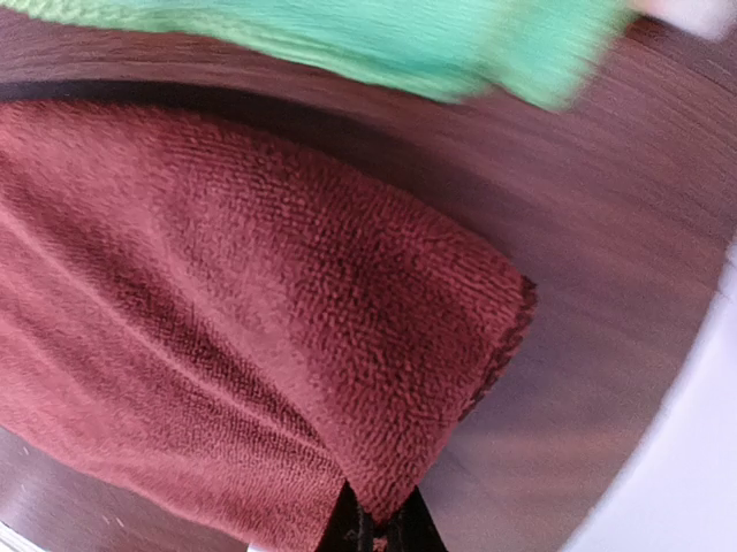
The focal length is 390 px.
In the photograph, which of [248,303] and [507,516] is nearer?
[248,303]

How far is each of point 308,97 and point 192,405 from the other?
8.7cm

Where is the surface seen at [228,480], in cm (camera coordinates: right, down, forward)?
(-4.7, 6.6, 10.7)

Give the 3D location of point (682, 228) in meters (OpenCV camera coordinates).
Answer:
(0.081, -0.012, 0.080)

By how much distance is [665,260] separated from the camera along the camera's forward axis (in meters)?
0.084

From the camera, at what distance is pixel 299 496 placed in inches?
3.97

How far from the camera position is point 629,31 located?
0.065 metres

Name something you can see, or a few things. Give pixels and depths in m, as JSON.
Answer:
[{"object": "green towel", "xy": [346, 35], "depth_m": 0.059}]

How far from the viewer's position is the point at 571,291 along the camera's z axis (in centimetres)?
8.8

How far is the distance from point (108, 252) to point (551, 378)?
0.396 feet

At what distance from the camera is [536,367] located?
9.6 centimetres

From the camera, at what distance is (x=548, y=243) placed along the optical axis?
0.084m

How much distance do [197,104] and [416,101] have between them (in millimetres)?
49

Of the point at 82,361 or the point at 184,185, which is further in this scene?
the point at 82,361

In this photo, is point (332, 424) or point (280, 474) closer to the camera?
point (332, 424)

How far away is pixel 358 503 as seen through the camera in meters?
0.071

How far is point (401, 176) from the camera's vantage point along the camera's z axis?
0.081 m
